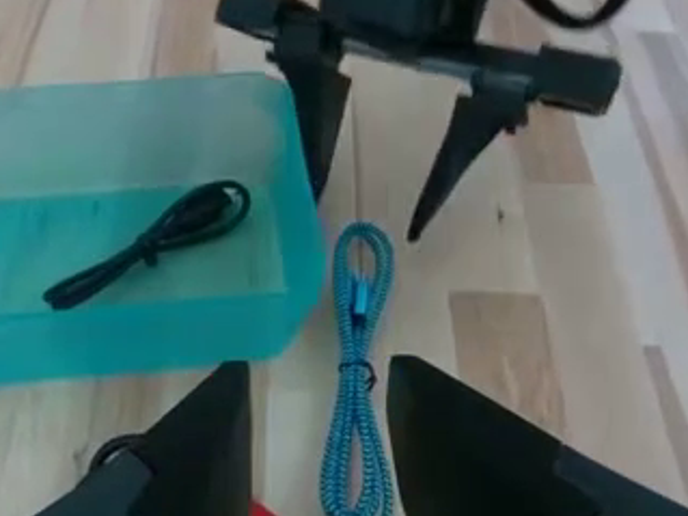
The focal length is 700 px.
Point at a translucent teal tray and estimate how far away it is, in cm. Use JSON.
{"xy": [24, 178], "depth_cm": 36.7}
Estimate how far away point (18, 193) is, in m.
0.37
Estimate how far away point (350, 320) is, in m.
0.32
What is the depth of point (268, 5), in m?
0.32
